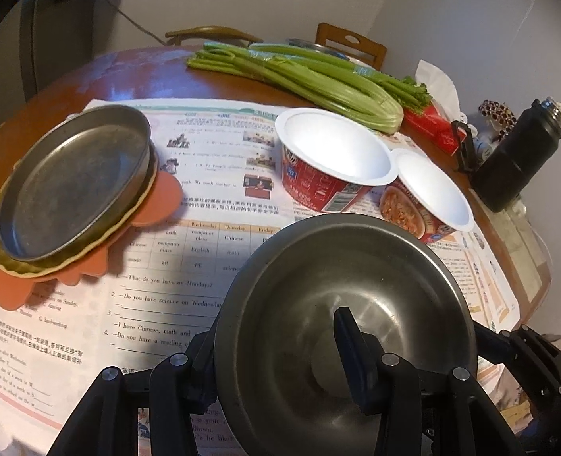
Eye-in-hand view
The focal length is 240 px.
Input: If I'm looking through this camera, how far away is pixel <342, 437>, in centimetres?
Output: It's roughly 8.8 centimetres from the lens.
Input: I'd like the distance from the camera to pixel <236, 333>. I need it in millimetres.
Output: I'd estimate 85 millimetres.
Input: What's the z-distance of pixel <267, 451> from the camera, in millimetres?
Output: That's 60 millimetres.
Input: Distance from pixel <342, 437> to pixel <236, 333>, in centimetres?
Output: Around 8.3 centimetres.
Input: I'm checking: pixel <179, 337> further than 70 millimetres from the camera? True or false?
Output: true
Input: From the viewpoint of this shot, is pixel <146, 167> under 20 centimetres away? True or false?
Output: true
